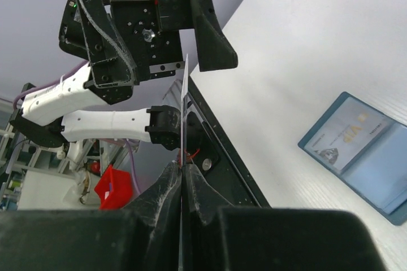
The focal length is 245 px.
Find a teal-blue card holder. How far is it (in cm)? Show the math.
Position in the image: (370, 158)
Endpoints: (350, 187), (402, 124)
Size in the image = √((402 - 350)² + (187 - 124)²) = 82 px
Physical size ≈ 10.1 cm
Distance = focal length × physical size / size in the image = 245 × 10.1 / 82 = 30.2 cm
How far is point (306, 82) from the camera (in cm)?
43.8
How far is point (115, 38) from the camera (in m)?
0.209
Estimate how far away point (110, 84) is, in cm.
24.1
